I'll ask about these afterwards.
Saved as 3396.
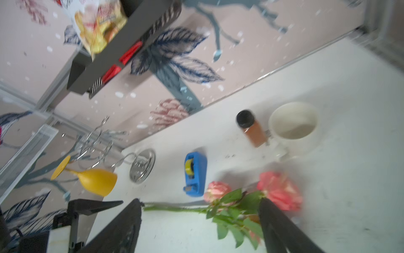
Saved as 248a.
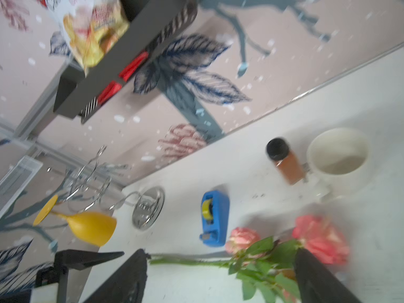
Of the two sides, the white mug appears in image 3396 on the right.
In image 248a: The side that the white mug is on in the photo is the right.
